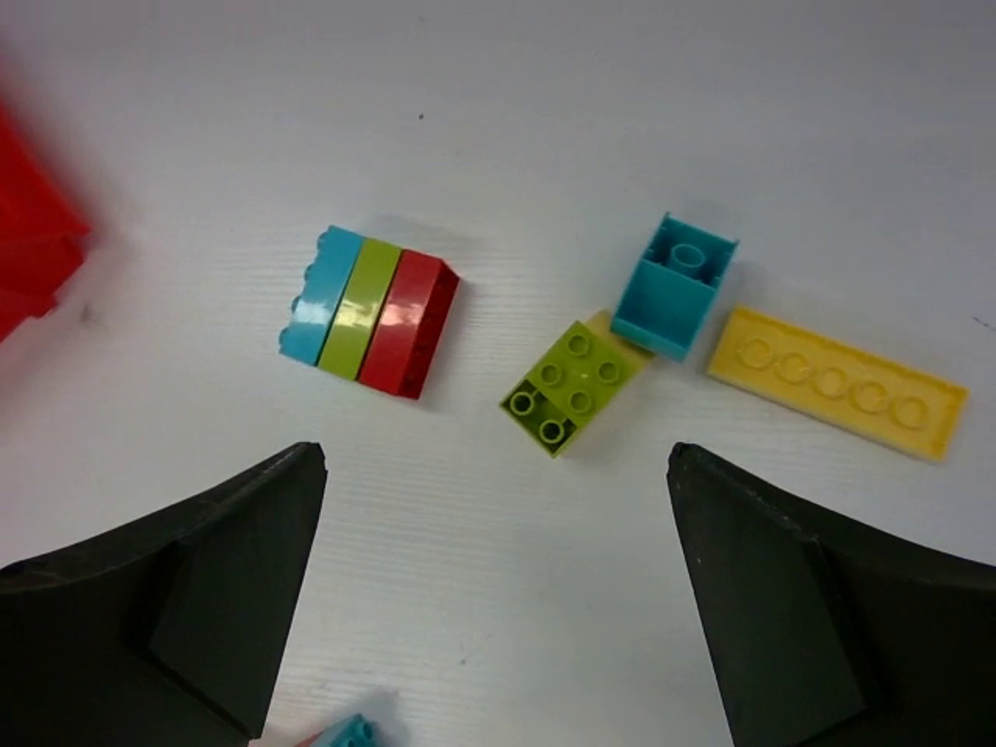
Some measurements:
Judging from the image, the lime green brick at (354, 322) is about 6 centimetres long.
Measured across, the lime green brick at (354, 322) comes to 2 centimetres.
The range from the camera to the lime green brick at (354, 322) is 27 centimetres.
